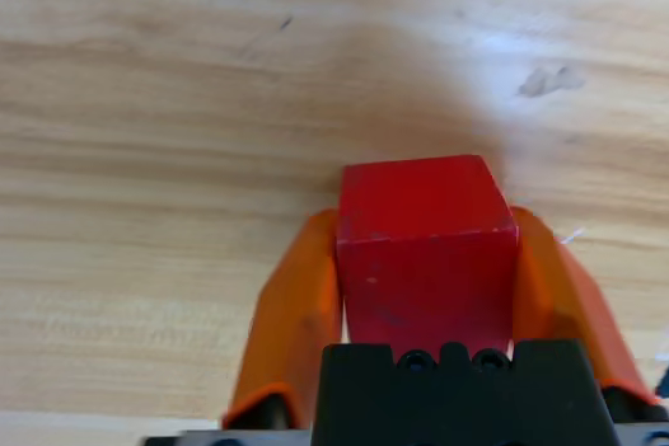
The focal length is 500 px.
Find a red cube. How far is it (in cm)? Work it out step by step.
Position in the image: (425, 230)
Edges: (337, 266), (517, 250)
Span in the image = √((517 - 337)² + (266 - 250)²) = 181 px
Real span ≈ 4.1 cm
Distance = focal length · real span / span in the image = 500 · 4.1 / 181 = 11.3 cm
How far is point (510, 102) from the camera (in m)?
0.14
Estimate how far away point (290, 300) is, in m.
0.10
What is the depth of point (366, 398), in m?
0.07
